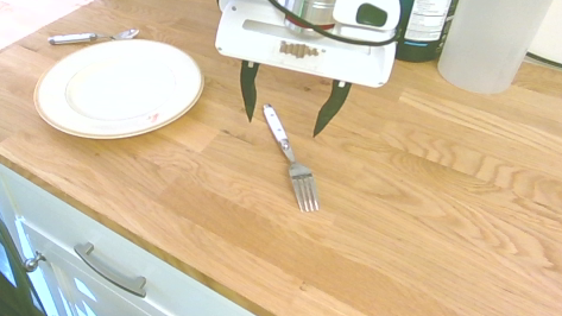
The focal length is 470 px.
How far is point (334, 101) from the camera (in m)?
0.55
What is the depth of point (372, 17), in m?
0.46
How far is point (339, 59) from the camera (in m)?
0.51
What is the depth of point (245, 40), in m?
0.53
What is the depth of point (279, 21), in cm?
50.6
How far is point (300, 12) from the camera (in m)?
0.47
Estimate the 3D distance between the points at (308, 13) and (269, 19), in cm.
5.7
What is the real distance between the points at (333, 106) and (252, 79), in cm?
10.1
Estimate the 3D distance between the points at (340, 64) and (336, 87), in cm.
3.6
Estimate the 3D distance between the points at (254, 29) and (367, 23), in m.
0.12
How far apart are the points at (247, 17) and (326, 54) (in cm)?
9.5
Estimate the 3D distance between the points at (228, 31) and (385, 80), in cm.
18.0
